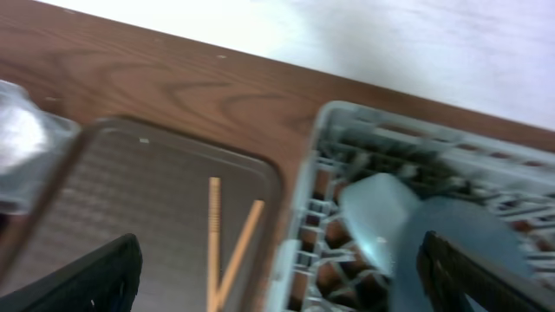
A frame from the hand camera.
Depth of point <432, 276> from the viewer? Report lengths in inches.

3.2 in

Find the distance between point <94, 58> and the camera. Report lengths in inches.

17.7 in

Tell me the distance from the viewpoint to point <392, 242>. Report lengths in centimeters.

25.1 cm

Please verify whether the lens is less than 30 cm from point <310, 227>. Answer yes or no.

No

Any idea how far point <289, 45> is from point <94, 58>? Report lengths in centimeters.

31.4 cm

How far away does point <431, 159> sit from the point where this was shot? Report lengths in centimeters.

36.8 cm

